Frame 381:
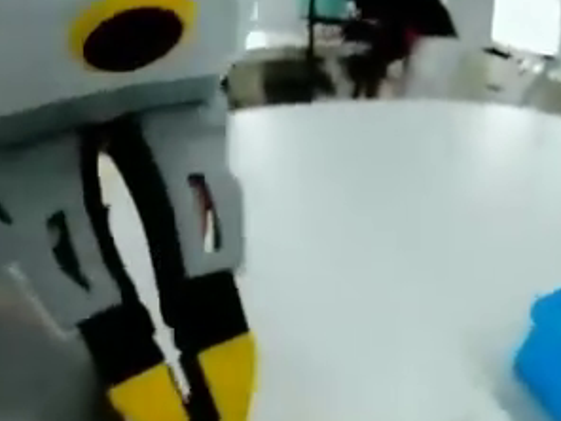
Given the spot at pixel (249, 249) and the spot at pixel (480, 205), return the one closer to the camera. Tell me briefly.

Going with the spot at pixel (249, 249).

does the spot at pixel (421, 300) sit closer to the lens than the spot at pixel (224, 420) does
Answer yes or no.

no

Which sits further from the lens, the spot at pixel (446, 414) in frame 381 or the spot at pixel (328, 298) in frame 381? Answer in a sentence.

The spot at pixel (328, 298) in frame 381 is the more distant one.

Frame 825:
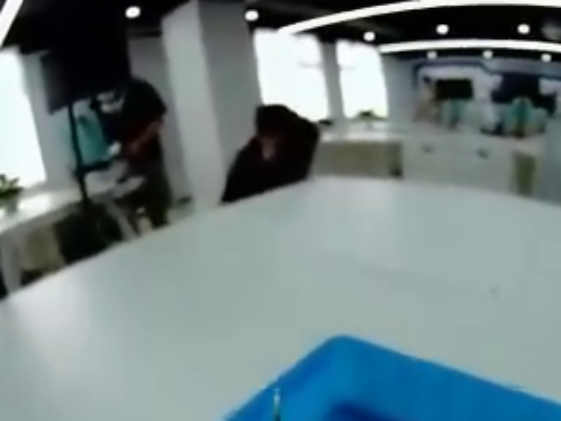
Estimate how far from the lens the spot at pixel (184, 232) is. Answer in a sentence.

It's 809 mm away.

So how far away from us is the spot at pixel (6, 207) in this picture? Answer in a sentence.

The spot at pixel (6, 207) sits about 2652 mm away.

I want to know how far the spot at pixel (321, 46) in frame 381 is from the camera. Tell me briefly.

Depth: 2133 mm.

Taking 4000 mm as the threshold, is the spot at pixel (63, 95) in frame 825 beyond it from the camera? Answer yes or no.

no

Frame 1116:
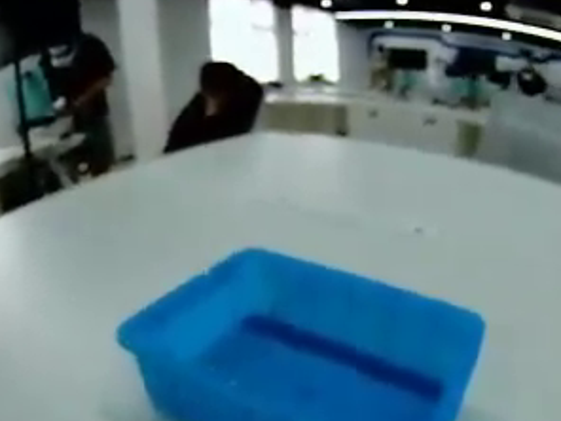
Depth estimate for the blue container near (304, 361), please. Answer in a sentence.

The depth is 240 mm.

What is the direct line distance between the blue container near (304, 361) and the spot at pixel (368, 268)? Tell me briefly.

Estimated: 152 mm.

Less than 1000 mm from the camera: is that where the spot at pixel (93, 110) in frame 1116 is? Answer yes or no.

no

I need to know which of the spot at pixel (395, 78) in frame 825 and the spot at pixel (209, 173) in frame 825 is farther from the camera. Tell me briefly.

The spot at pixel (395, 78) in frame 825, by depth.

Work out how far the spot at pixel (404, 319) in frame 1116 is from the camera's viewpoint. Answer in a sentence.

I'd say 223 mm.

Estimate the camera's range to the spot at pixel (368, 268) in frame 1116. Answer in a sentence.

Its depth is about 369 mm.

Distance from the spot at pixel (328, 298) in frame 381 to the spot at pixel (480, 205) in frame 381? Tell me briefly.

Best guess: 246 mm.

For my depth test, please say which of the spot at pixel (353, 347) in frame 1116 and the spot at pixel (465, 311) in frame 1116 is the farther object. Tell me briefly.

Farther: the spot at pixel (353, 347) in frame 1116

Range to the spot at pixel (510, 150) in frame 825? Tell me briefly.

Depth: 2222 mm.

